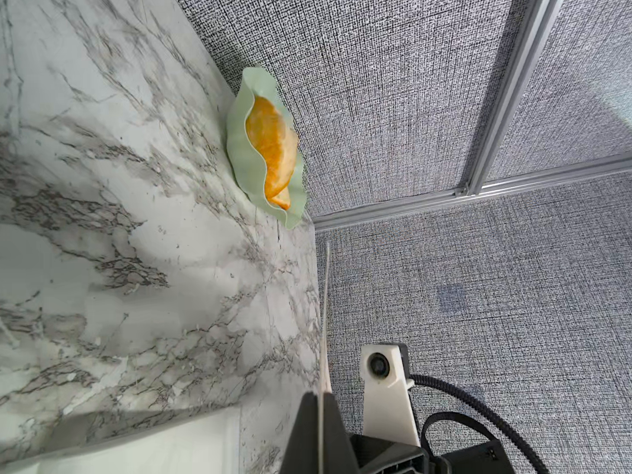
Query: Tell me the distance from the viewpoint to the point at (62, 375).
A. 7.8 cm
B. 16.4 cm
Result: B
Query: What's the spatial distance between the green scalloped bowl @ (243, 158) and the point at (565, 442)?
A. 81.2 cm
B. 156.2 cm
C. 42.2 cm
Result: A
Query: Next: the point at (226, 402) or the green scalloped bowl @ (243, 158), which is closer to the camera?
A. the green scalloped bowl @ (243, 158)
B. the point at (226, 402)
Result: B
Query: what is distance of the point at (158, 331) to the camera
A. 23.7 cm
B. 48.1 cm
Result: A
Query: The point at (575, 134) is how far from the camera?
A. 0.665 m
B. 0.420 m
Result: A
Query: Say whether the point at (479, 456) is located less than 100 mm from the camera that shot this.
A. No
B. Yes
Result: A
